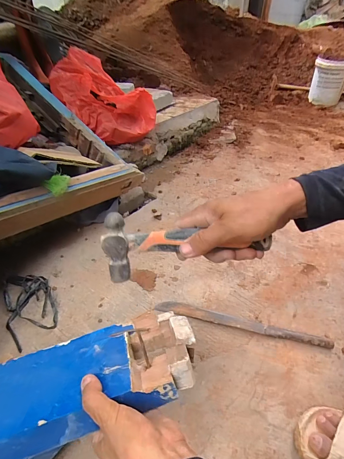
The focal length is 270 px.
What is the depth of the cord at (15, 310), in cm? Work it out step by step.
Endpoints: (20, 276), (20, 353)
Real size: about 20.7 cm
Apparent size = 353 - 276 = 77 px
Distance = focal length * real size / apparent size = 270 * 20.7 / 77 = 72.6 cm
